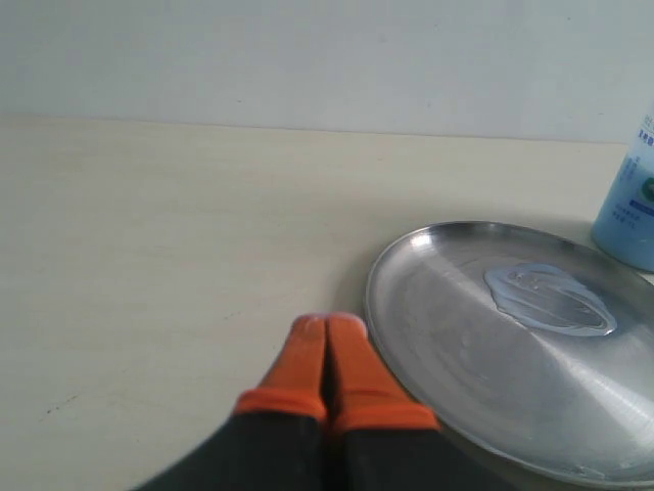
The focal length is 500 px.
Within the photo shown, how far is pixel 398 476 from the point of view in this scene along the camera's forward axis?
0.062 meters

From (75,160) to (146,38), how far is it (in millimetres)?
164

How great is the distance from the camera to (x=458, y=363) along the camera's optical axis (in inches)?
14.00

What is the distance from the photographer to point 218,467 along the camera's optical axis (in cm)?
6.1

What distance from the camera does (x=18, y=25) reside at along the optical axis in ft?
1.855

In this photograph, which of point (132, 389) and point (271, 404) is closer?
point (271, 404)

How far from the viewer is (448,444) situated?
7.2cm

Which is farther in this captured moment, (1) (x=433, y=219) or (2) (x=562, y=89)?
(2) (x=562, y=89)

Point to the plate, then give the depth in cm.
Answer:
(429, 339), 37.1 cm

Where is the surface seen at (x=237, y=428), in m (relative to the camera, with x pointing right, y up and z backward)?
(-0.012, -0.029, -0.072)

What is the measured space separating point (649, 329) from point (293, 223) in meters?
0.311

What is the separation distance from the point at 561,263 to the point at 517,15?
327mm

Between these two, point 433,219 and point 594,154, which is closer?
point 433,219

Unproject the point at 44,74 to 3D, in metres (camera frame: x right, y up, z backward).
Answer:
(-0.331, 0.175, -0.600)

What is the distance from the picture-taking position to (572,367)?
36.4 centimetres

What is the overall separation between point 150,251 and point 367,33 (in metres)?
0.369

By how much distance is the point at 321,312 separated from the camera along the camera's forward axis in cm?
38.6

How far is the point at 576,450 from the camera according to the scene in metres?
0.307
